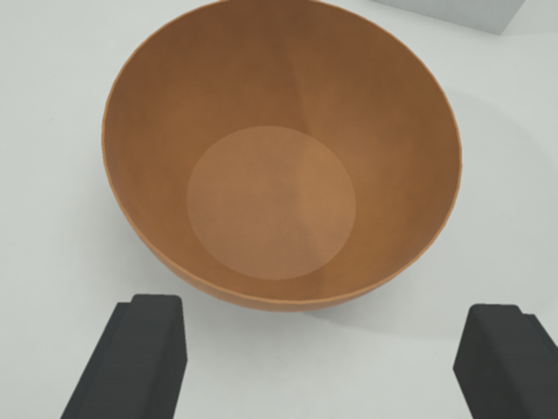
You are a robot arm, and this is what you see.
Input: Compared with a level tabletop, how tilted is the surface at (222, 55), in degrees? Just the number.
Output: 73
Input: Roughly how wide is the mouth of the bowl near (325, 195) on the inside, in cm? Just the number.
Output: 16
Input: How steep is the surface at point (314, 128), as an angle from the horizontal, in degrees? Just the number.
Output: 49
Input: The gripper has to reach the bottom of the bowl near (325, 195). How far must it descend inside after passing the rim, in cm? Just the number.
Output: 8
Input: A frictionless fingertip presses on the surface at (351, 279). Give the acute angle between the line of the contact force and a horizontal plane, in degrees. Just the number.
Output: 29
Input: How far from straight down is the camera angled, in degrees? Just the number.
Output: 25
